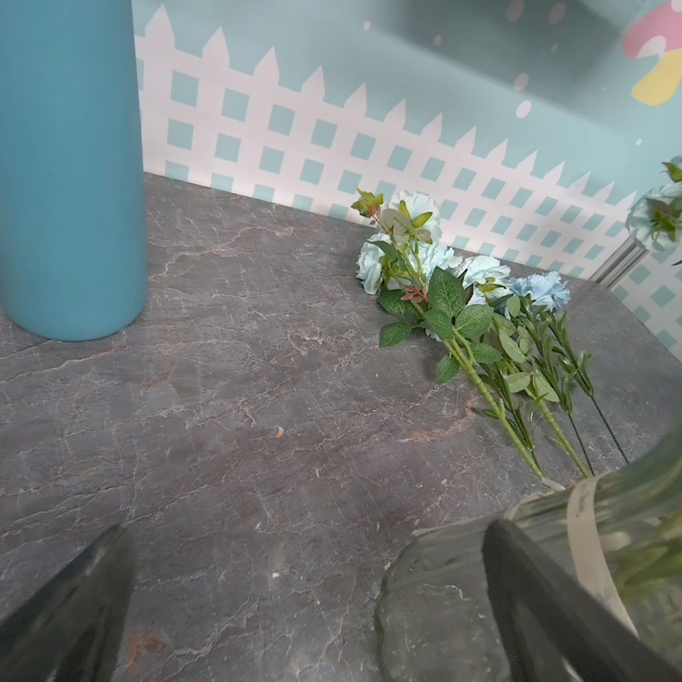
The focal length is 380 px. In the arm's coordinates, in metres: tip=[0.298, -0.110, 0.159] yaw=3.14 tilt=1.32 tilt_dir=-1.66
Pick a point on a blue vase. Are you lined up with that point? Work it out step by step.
Blue vase: pixel (42, 55)
Where the gripper would land if it went straight down: (214, 664)
Offset right in the image ≈ -0.134 m
Offset up in the image ≈ 0.165 m
Image right, in the arm's axes = (cos(yaw), sin(yaw)) = (cos(3.14), sin(3.14)) = (-1.000, 0.002)
Image up, in the arm's axes = (-sin(yaw), cos(yaw)) = (-0.002, -1.000)
Move = offset right × image right + offset up × image up = -0.134 × (-1.000, 0.002) + 0.165 × (-0.002, -1.000) = (0.134, -0.165) m
New position = tip + move = (0.298, -0.110) + (0.134, -0.165) = (0.432, -0.275) m
Distance to move = √(0.134² + (-0.165)²) = 0.213 m
Lined up (within 0.02 m)? 0.213 ≥ 0.02, so no
